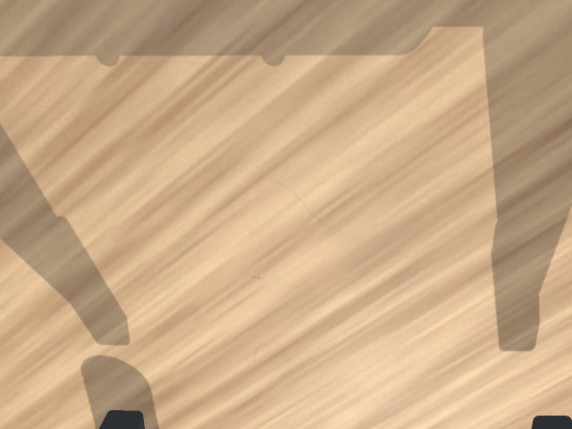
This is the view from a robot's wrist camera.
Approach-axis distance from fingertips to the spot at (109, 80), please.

1.6 cm.

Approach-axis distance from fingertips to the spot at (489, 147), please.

1.6 cm.

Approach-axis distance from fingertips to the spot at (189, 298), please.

1.8 cm.

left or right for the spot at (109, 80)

Left.

